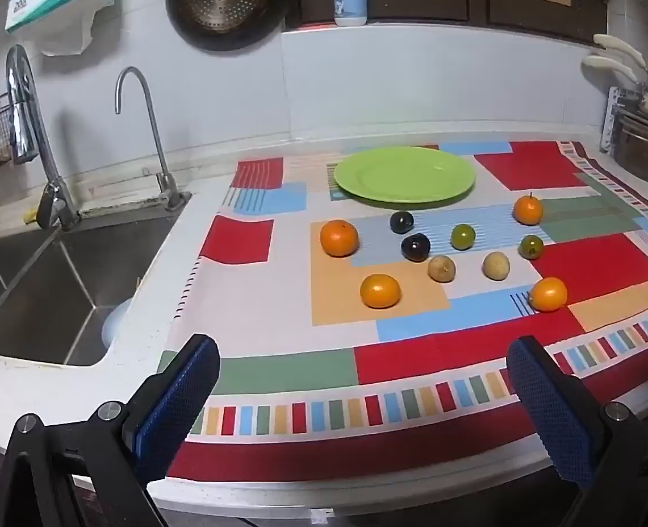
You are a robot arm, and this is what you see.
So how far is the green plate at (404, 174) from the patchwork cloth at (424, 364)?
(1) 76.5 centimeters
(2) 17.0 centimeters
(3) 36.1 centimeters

3

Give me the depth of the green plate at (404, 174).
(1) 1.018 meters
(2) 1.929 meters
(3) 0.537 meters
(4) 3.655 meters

3

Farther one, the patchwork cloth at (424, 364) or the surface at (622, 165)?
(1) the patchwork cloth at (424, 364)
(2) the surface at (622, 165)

2

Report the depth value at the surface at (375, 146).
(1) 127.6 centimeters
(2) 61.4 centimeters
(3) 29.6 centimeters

2

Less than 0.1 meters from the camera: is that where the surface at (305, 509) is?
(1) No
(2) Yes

1

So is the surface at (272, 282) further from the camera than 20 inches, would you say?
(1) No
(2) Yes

1

